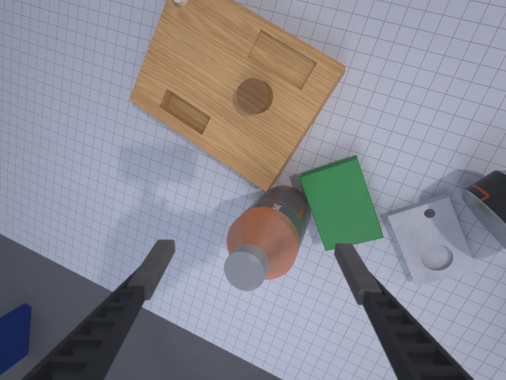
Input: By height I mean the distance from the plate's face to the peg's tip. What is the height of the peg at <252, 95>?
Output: about 0.7 in
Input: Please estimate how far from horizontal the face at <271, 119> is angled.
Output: about 0°
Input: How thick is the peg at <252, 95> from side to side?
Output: about 1.2 in
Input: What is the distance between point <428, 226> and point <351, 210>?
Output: about 2.9 in
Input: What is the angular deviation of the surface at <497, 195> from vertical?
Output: about 29°
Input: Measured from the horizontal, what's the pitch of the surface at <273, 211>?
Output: about 88°
